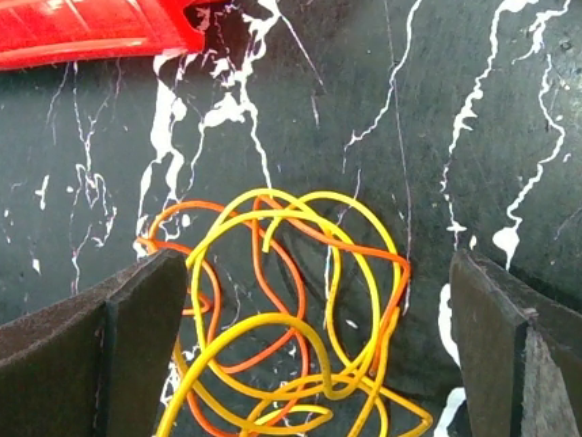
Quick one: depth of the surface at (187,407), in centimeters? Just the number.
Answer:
23.3
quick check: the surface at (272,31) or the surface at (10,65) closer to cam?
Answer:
surface at (272,31)
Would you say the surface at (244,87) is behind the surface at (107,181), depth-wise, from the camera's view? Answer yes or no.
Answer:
no
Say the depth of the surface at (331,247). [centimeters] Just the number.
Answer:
19.4
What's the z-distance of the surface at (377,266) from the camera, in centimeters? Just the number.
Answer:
18.4
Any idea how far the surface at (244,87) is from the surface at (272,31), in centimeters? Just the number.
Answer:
2.2
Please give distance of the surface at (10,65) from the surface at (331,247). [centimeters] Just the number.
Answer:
15.4
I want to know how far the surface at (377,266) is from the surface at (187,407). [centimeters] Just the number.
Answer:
10.0
